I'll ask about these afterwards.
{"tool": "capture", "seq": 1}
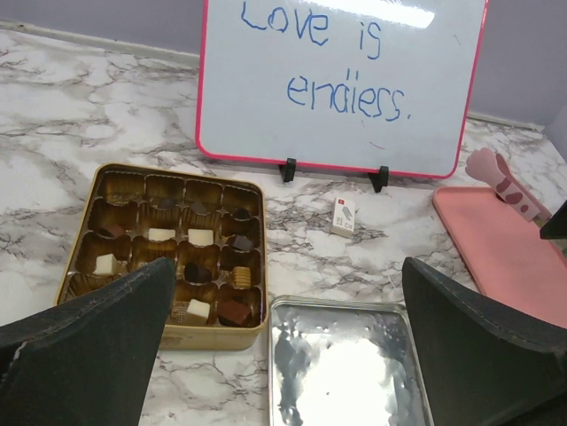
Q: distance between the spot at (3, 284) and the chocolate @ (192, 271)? Around 0.173 m.
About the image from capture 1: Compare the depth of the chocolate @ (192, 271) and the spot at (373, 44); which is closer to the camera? The chocolate @ (192, 271).
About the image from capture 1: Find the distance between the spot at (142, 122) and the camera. Around 0.548 m.
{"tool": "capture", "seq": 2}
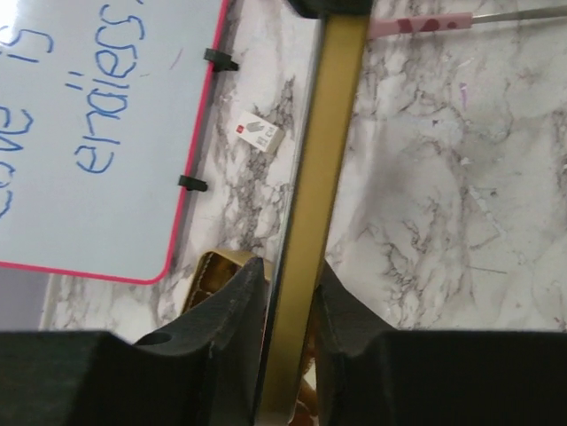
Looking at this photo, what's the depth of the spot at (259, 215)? Around 0.436 m.
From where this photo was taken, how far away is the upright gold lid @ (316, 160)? Around 0.097 m.
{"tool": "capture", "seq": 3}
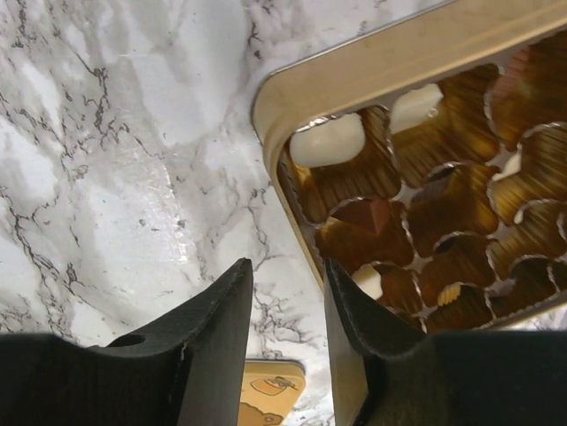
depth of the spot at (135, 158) Around 0.187 m.
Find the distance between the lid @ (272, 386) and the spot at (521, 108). Around 0.260 m.
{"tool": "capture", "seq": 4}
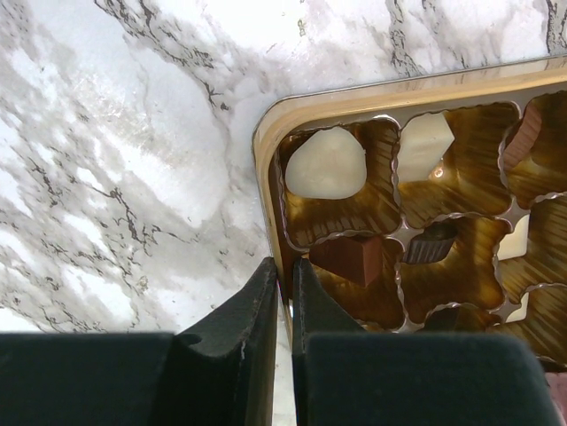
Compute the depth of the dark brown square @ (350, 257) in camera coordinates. Around 0.165 m.
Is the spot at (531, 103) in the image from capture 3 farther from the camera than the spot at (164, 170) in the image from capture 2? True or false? False.
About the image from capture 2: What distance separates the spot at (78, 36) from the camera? Around 0.420 m.
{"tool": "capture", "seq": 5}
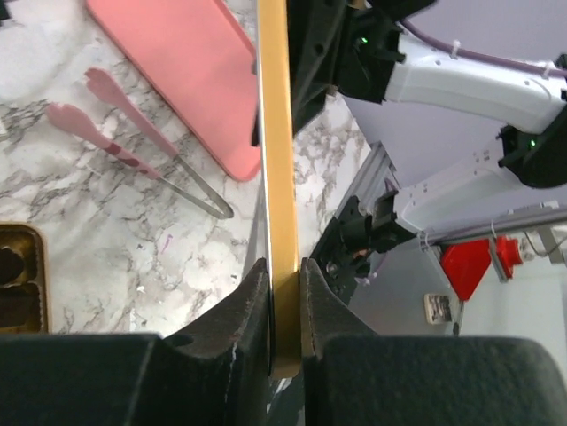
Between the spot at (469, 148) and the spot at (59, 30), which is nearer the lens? The spot at (59, 30).
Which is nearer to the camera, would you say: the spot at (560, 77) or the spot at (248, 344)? The spot at (248, 344).
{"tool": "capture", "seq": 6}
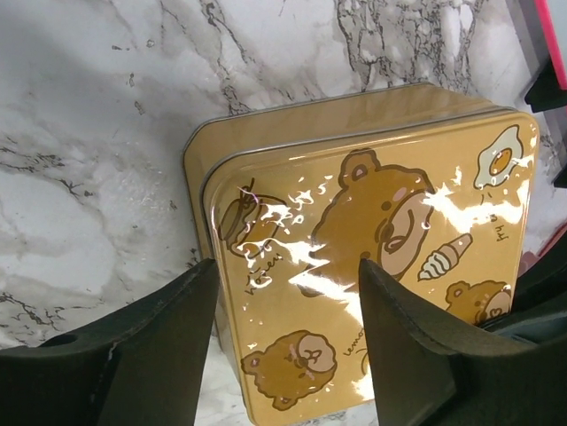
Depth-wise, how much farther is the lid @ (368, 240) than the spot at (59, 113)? Around 0.025 m.
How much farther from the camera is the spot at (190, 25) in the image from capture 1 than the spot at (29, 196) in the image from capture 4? 0.457 m.
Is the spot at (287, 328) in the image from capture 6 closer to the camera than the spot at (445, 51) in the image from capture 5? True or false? True.
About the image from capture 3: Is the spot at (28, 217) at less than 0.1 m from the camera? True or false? False.
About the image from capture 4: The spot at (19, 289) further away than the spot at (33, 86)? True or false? True.
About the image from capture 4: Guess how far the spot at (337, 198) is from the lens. Around 0.172 m.
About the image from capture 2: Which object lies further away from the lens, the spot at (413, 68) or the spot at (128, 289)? The spot at (128, 289).
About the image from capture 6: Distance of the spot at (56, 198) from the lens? Around 0.182 m.
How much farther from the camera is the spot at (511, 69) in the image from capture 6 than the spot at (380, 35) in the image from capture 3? 0.116 m.
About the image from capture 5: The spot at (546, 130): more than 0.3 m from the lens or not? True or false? True.
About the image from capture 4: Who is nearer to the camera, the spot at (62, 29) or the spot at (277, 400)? The spot at (62, 29).
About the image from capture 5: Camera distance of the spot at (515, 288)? Around 1.965 m.
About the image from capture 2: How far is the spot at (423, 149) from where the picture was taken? Around 0.354 m.
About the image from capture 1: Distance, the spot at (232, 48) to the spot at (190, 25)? Around 0.198 m.
